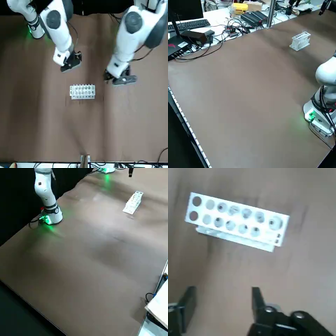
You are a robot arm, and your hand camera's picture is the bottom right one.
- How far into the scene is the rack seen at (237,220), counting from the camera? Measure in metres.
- ~0.360 m.
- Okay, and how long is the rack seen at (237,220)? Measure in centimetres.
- ~22.6 cm.
